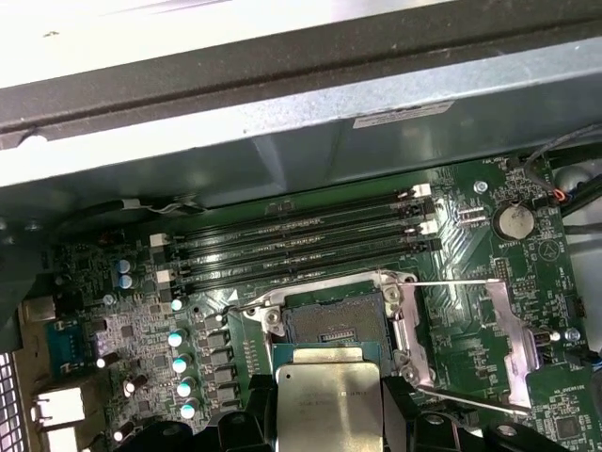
As the crow flies, the point at 174,74 to the open socket at pixel 333,324 is 17.2 cm.
As the crow flies, the cpu cover at pixel 520,353 to the case wall at pixel 310,140 is 13.0 cm.
As the crow flies, the square silvery processor chip at pixel 329,405 to the point at 272,430 is 2.5 cm.
